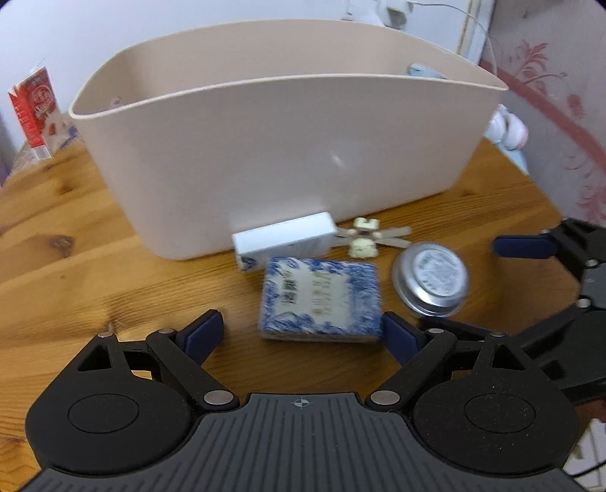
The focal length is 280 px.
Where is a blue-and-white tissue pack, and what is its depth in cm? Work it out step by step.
Pixel: (312, 299)
Edges: (262, 297), (380, 303)
Size in pixels = sqrt((380 - 262)**2 + (303 - 297)**2) = 118 px
Real size ~ 6.4 cm
Depth = focal length * real size / size in pixels = 280 * 6.4 / 118 = 15.2 cm
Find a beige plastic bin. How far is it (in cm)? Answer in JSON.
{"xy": [241, 125], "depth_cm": 10.3}
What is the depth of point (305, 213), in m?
0.170
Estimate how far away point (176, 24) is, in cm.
35.7
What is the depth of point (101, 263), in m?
0.175
